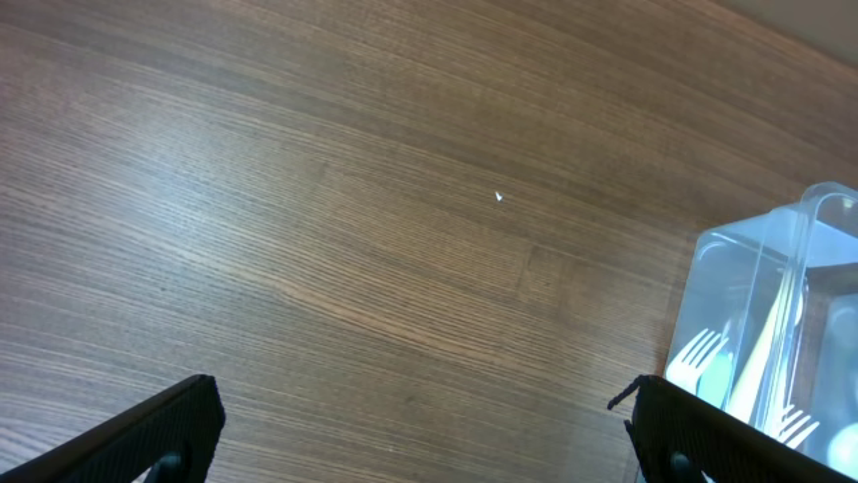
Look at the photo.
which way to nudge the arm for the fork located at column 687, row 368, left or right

right

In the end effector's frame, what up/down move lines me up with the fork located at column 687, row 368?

down by 162 millimeters

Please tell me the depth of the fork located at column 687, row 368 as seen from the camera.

334 millimeters

